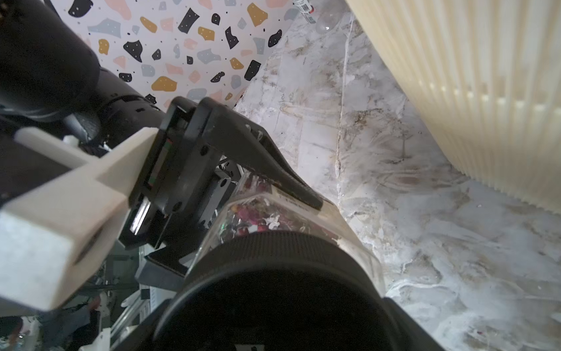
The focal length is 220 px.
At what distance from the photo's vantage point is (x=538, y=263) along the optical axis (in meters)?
0.200

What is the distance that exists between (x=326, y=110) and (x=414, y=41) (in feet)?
1.063

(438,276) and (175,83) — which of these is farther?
(175,83)

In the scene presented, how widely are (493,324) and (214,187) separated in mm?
280

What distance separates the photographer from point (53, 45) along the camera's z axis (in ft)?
0.380

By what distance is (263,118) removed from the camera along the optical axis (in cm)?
52.6

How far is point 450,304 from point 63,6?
30.65 inches

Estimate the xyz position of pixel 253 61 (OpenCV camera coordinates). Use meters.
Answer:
(-0.078, -0.301, 0.646)

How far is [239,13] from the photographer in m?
0.561

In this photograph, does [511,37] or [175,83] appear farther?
[175,83]

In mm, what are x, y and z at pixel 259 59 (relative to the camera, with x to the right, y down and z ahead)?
(-61, -308, 646)

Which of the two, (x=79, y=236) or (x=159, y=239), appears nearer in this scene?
(x=79, y=236)

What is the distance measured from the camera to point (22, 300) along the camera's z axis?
0.064 meters

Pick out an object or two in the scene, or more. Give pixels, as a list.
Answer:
- moldy dried flower tea (250,219)

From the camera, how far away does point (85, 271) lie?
0.072 m

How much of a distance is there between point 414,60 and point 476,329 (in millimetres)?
253

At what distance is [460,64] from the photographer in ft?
0.276

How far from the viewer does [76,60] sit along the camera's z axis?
12.8 cm
